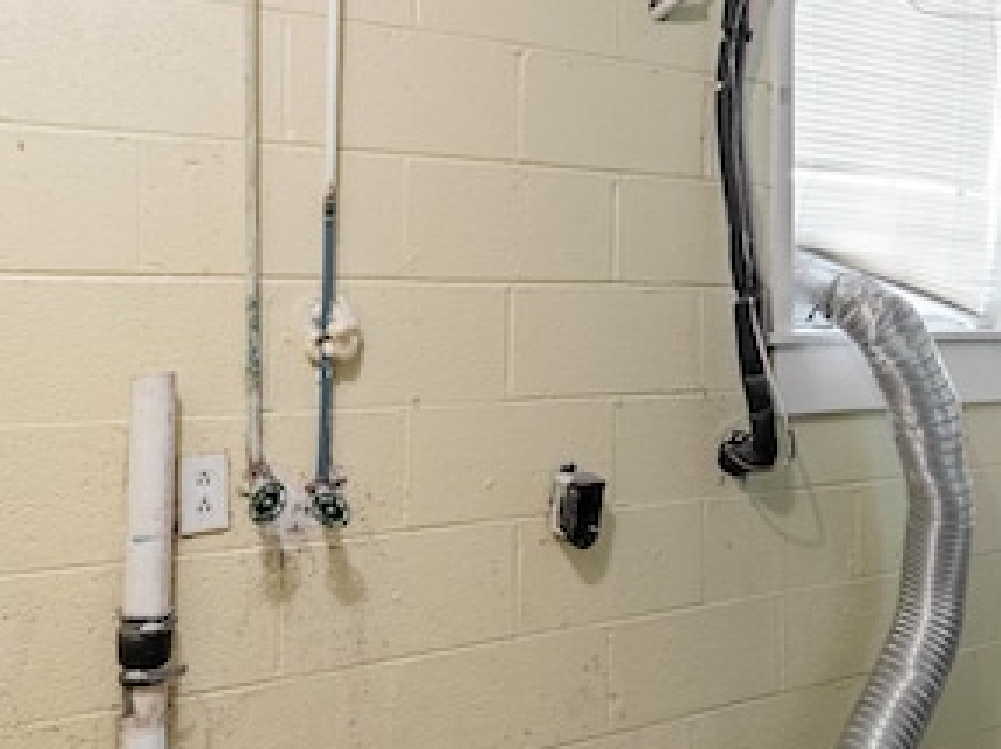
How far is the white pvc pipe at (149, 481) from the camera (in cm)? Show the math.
Edges: (155, 373), (146, 620)
Actual size ~ 38.9 cm
Size in the image = sqrt((155 - 146)**2 + (620 - 373)**2) = 247 px
Focal length ~ 750 px
Depth = focal length * actual size / size in the image = 750 * 38.9 / 247 = 118.1 cm
